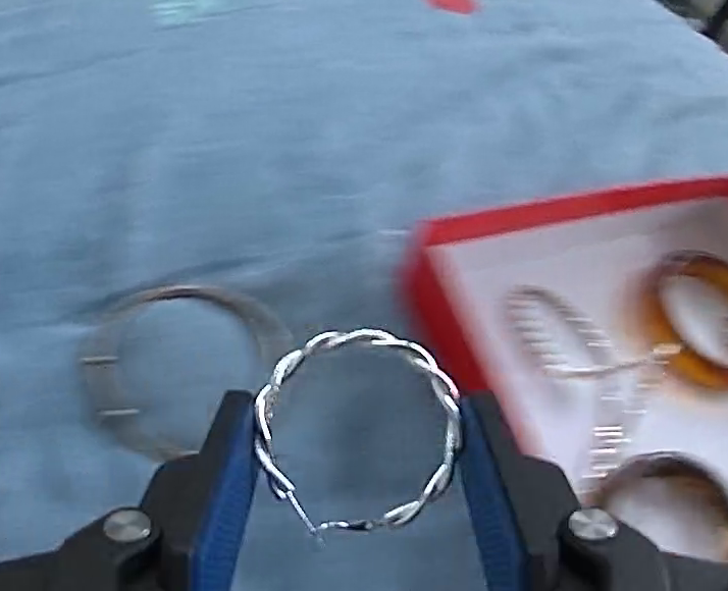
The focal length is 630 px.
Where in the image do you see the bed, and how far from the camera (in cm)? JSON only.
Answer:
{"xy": [64, 17], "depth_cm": 33.8}

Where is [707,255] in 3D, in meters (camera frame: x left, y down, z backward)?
(-0.174, -0.018, -0.284)

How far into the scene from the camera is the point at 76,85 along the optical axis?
29.6 cm

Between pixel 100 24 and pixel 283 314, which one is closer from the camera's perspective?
pixel 283 314

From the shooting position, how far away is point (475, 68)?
1.224 feet

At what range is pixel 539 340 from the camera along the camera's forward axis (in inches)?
9.87

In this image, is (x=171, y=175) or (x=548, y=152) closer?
(x=171, y=175)

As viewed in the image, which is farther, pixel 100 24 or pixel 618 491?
pixel 100 24

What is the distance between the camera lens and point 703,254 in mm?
284

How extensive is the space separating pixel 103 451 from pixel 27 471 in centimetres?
2.8

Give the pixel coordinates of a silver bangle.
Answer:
[176, 369]

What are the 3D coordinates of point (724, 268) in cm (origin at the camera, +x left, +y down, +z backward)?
(-18.5, -1.1, -28.3)

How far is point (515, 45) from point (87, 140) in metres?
0.290

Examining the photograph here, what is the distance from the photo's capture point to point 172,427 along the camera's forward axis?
0.201 m

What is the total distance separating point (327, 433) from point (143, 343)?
0.243ft

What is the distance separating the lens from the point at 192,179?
268mm

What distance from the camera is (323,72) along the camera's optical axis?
0.340 metres

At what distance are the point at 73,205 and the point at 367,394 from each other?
14.8 cm

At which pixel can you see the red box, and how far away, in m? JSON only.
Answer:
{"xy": [583, 211], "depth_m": 0.263}

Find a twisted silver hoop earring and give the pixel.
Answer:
[355,440]

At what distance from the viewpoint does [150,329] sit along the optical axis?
22.1cm
